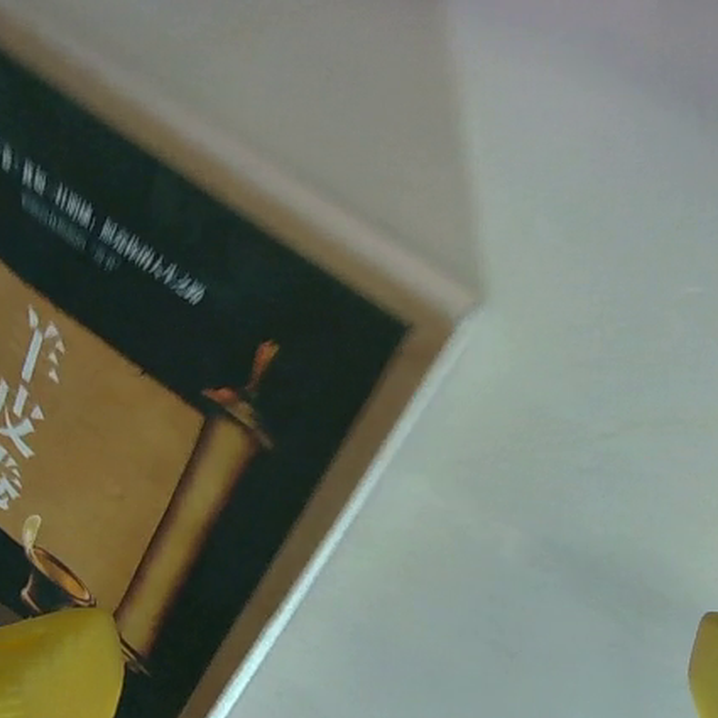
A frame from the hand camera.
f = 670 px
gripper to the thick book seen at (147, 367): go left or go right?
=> Going by the photo, left.
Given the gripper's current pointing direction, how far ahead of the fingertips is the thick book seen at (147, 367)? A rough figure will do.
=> Approx. 2 inches.
